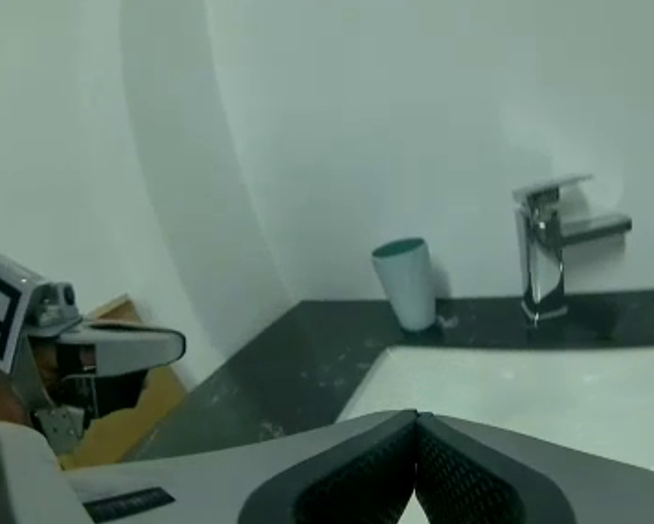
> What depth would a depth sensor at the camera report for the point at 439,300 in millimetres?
443 millimetres.
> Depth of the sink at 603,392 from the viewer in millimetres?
171 millimetres.
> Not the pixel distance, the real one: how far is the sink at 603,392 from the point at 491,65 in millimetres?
422 millimetres.
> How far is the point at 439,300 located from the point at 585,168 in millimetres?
308 millimetres.
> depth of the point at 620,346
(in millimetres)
194 millimetres.
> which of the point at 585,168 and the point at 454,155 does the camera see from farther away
The point at 454,155.
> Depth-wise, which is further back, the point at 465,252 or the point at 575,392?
The point at 465,252.
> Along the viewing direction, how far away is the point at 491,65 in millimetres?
275 millimetres.
